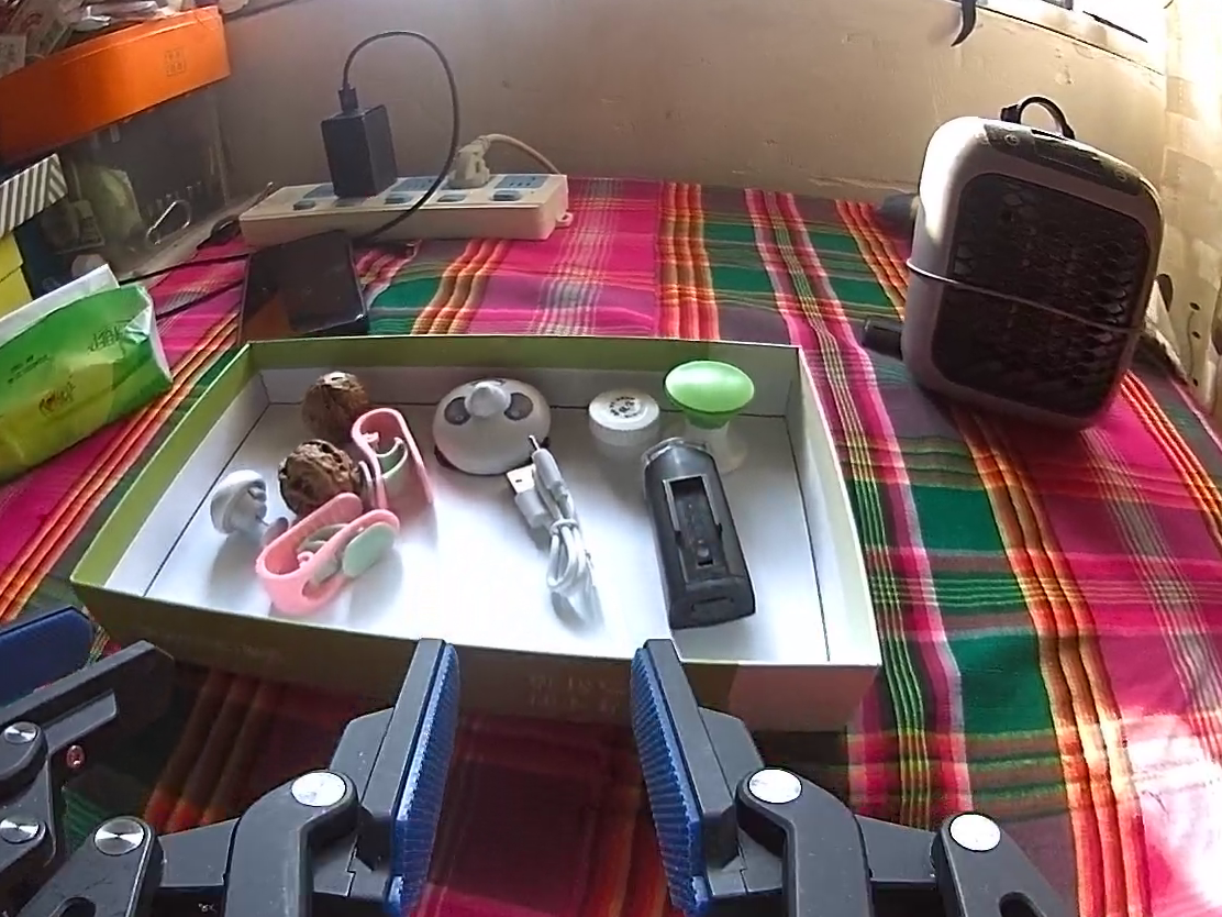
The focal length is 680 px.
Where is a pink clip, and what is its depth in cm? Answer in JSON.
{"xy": [301, 567], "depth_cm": 20.2}
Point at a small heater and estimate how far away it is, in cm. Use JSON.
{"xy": [1034, 255], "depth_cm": 20.8}
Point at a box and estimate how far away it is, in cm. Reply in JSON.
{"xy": [160, 577], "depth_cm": 22.4}
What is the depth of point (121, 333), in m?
0.297
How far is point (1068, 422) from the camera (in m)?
0.239
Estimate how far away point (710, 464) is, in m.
0.220
